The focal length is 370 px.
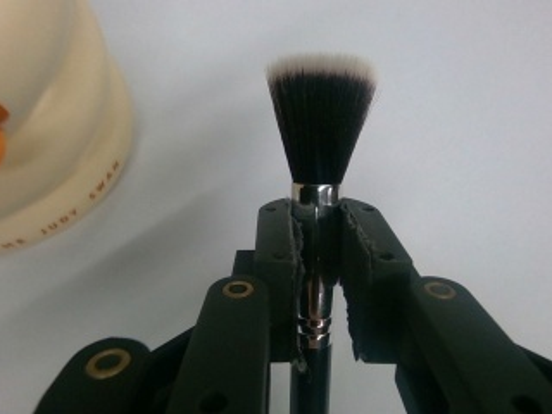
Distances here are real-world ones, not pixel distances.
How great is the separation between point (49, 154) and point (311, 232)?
0.080 metres

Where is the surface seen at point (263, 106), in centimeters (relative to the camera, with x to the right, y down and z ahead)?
(-0.6, -4.7, 17.6)

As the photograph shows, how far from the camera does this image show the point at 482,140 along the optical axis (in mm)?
187

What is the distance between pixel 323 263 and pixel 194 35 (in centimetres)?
13.8

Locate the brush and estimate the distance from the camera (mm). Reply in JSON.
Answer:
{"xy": [318, 147], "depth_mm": 90}

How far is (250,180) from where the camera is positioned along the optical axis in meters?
0.166

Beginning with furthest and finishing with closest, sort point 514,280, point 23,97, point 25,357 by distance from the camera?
point 514,280 > point 25,357 > point 23,97

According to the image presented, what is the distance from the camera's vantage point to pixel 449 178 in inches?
7.06

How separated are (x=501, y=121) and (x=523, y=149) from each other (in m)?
0.018

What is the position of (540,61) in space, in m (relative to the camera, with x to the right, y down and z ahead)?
(0.148, -0.081, 0.204)

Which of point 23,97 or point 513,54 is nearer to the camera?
point 23,97

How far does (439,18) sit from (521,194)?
0.342 feet

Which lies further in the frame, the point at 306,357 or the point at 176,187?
the point at 176,187

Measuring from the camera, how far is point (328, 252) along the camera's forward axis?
0.097 meters

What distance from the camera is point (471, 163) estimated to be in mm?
183

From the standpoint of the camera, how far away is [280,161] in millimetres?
170

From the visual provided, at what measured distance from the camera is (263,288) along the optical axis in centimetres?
7.2

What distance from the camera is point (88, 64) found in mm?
112
